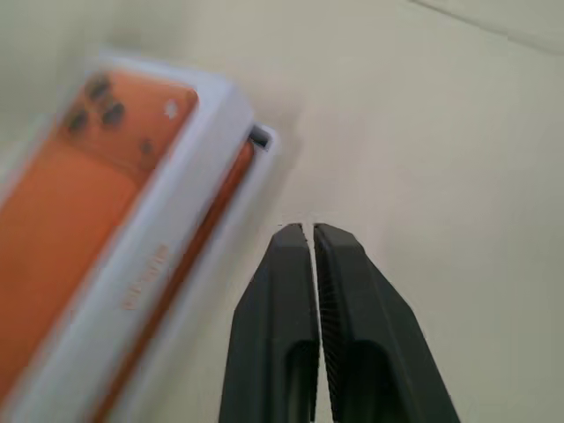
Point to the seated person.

This image doesn't seem to have a seated person in it.

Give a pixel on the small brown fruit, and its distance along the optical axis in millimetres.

I can't see the small brown fruit here.

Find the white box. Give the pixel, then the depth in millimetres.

(267, 140), 179 mm

